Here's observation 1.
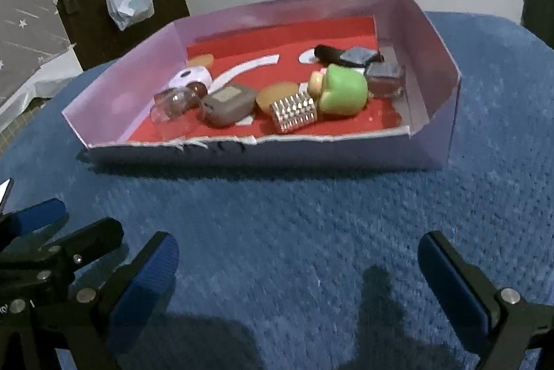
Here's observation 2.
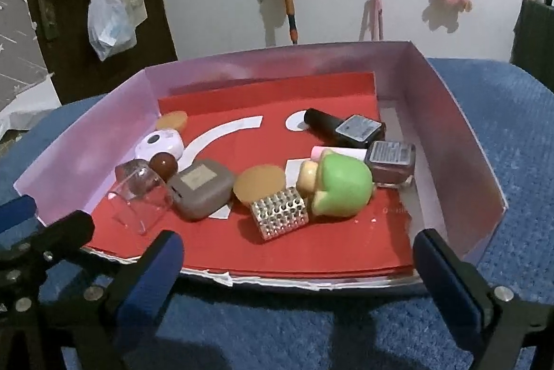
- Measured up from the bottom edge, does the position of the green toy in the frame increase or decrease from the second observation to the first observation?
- increase
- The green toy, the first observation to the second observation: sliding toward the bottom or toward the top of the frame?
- toward the bottom
